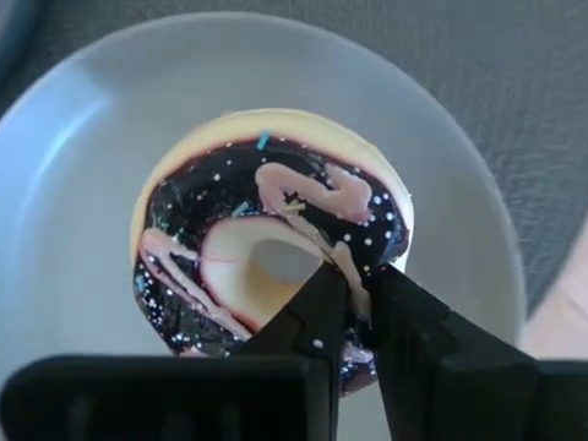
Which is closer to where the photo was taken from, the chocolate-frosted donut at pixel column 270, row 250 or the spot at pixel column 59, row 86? The chocolate-frosted donut at pixel column 270, row 250.
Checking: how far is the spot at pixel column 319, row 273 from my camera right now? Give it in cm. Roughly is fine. I'd estimate 10 cm.
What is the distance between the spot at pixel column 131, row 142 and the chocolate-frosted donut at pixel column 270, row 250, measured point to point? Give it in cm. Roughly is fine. approx 7 cm
